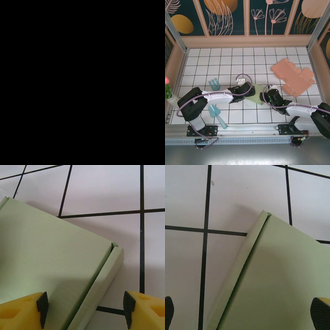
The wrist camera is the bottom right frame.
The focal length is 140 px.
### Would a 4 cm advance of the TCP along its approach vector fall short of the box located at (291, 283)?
No

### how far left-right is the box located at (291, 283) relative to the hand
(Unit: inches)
1.5 right

